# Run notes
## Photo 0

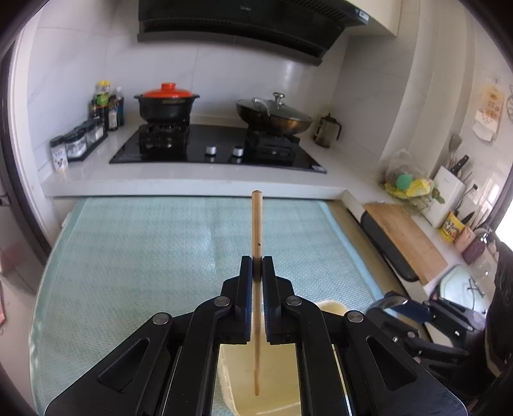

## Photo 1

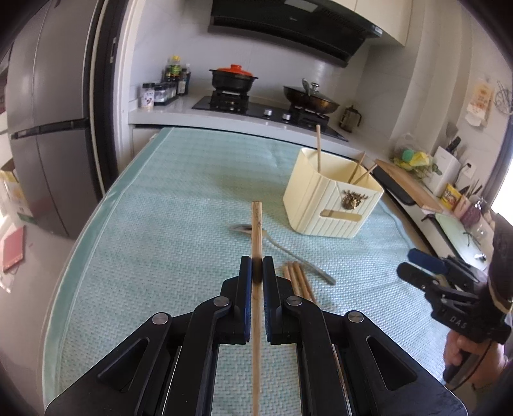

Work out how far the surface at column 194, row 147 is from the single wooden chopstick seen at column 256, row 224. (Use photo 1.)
Roughly 48.0 cm.
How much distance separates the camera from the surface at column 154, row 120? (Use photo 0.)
Estimated at 56.9 cm.
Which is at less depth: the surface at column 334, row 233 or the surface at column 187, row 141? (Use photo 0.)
Should be the surface at column 334, row 233.
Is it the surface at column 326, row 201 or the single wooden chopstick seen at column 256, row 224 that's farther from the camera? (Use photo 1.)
The surface at column 326, row 201 is further.
